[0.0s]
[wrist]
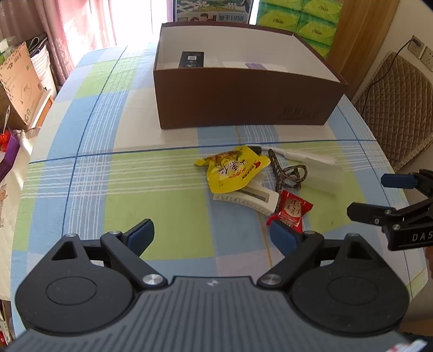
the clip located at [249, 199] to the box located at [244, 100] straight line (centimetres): 15.7
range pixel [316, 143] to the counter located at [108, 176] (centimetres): 37.7
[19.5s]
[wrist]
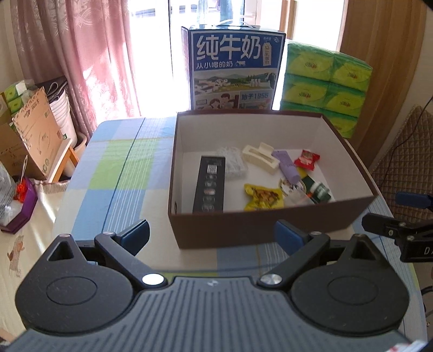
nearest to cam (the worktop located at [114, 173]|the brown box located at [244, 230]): brown box
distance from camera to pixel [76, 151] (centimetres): 123.6
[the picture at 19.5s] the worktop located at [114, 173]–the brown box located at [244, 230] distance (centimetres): 32.6
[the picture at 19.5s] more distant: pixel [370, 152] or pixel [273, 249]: pixel [370, 152]
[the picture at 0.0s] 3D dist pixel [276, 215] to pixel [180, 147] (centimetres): 18.1
